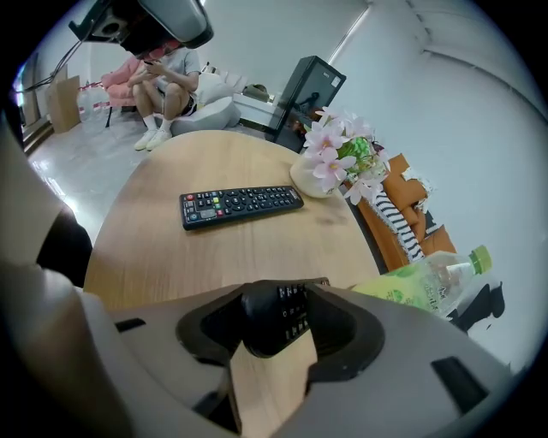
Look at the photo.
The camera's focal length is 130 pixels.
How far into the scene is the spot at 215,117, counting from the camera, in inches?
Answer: approx. 35.5 in
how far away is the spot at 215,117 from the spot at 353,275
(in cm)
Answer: approx. 139.2 cm
